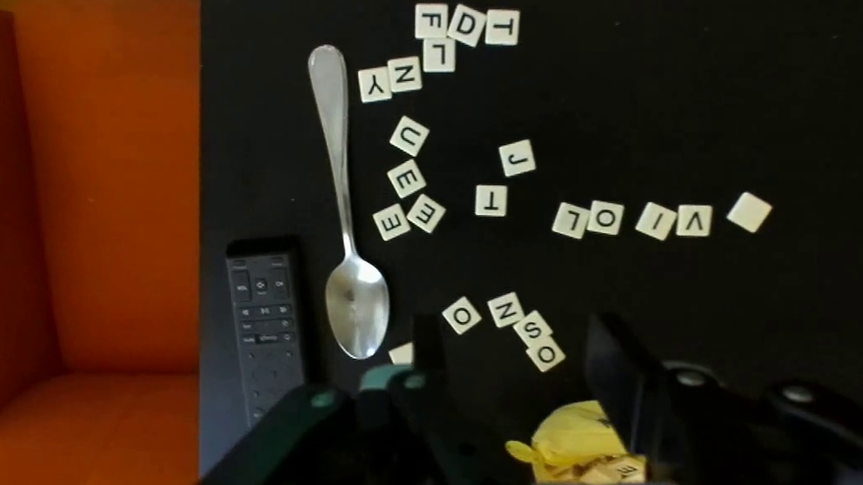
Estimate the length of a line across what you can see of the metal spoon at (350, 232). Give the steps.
Physical size ≈ 19.7 cm
Opposite edges: (332, 46), (363, 359)
Apparent size = √((363 − 332)² + (359 − 46)²) = 315 px
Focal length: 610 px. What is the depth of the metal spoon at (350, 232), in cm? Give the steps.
Distance from the camera = focal length × physical size ÷ apparent size = 610 × 19.7 ÷ 315 = 38.1 cm
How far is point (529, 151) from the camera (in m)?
0.38
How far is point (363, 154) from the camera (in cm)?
38.7
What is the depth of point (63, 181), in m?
0.85
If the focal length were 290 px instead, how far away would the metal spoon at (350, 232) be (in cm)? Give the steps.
Distance from the camera = focal length × physical size ÷ apparent size = 290 × 19.7 ÷ 315 = 18.1 cm
